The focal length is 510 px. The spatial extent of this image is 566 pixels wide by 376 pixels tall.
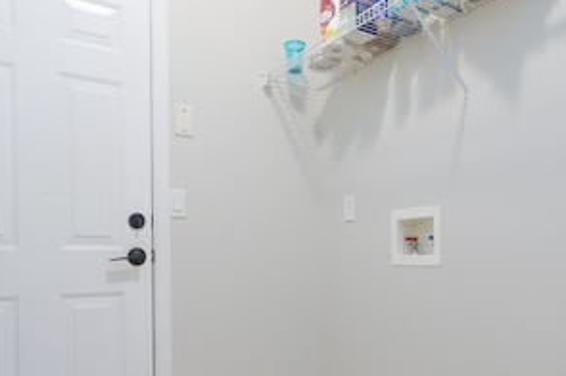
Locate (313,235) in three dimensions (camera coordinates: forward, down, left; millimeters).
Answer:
(2314, 227, -147)

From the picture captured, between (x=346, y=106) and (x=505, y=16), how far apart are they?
2.57 ft

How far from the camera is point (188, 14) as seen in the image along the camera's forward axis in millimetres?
2165

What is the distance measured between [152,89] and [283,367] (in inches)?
49.7

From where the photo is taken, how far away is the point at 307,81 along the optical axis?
2.36 m

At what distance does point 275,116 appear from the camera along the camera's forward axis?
2.29 meters

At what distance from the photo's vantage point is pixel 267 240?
220cm

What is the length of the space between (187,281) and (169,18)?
1026 millimetres

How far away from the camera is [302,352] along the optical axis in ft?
7.24

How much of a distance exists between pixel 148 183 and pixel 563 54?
1451 mm

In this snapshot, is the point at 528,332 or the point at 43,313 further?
the point at 43,313

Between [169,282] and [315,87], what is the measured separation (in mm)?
1087

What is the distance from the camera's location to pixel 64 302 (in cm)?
180

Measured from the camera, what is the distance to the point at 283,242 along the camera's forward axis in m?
2.23

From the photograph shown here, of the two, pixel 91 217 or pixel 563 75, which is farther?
pixel 91 217

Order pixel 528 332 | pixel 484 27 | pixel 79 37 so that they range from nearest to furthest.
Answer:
pixel 528 332 < pixel 484 27 < pixel 79 37

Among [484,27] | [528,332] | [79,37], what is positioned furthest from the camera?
[79,37]

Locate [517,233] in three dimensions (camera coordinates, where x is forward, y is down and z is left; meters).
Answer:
(1.46, 0.14, -0.70)

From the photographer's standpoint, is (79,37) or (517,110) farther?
(79,37)

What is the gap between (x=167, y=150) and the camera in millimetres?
2030

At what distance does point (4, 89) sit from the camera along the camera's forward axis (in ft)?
5.92

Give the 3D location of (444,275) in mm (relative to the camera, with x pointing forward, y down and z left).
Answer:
(1675, 303, -554)

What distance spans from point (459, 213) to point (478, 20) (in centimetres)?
61
